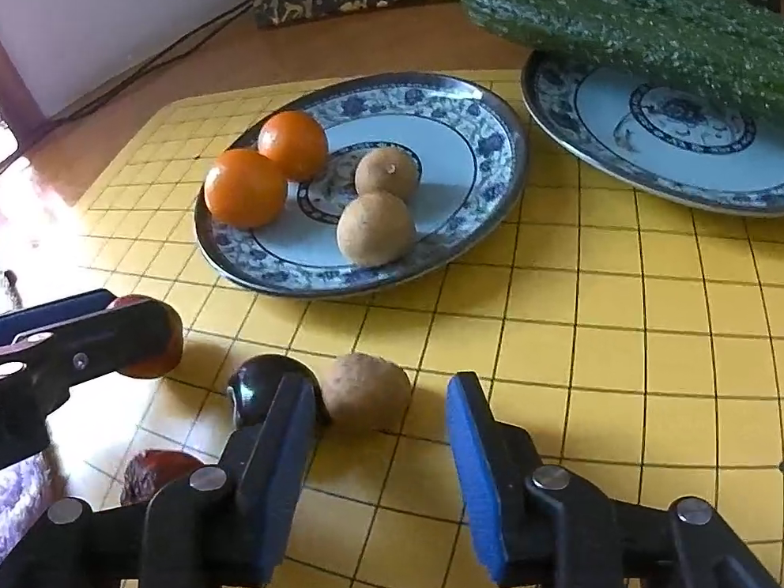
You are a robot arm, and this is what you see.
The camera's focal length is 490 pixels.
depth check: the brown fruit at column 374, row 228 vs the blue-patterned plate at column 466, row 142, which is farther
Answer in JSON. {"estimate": "blue-patterned plate"}
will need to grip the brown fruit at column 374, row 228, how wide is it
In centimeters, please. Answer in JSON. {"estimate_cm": 2.7}
